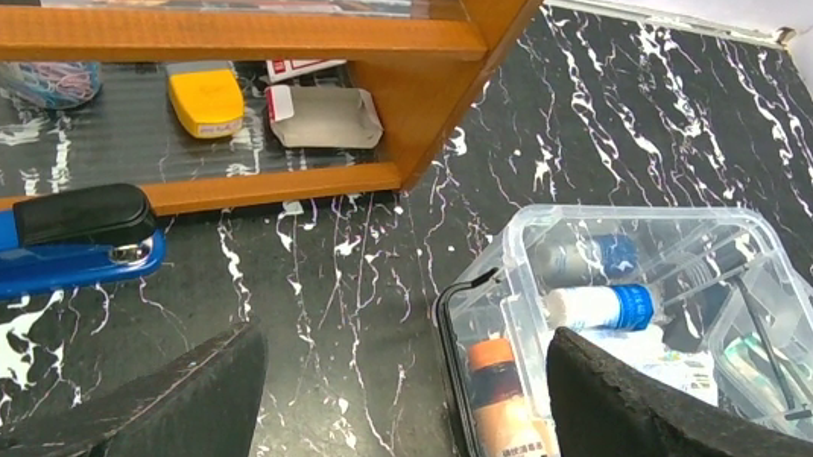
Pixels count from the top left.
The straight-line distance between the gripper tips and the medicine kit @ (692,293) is 0.372 m.
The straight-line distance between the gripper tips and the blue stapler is 0.231 m.
